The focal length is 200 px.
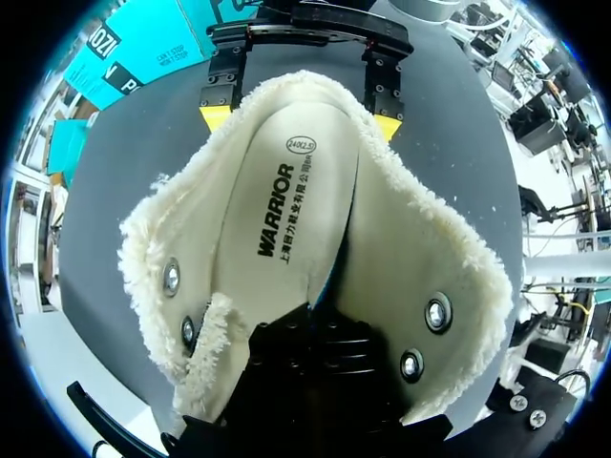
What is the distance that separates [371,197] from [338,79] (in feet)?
0.44

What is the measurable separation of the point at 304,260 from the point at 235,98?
0.10 m

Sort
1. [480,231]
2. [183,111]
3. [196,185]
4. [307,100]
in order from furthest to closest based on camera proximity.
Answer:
[183,111], [480,231], [307,100], [196,185]

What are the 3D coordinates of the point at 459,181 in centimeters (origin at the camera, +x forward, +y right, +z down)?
(12.7, 11.9, -4.3)

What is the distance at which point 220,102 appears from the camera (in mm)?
89

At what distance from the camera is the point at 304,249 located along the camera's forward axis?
9.6cm

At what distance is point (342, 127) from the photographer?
0.09 metres

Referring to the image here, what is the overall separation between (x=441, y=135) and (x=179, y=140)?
0.750 ft

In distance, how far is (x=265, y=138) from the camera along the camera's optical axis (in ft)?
0.32

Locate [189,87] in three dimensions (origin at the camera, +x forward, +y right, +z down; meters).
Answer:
(0.147, -0.134, -0.163)

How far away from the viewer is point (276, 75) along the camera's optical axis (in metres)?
0.14

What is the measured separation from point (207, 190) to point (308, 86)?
0.08 meters

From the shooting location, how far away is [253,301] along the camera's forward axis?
0.308ft

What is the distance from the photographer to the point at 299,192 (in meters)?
0.10

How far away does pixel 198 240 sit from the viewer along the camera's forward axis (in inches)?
2.86

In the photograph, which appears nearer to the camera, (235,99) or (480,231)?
(235,99)

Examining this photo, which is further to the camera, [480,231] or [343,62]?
[343,62]
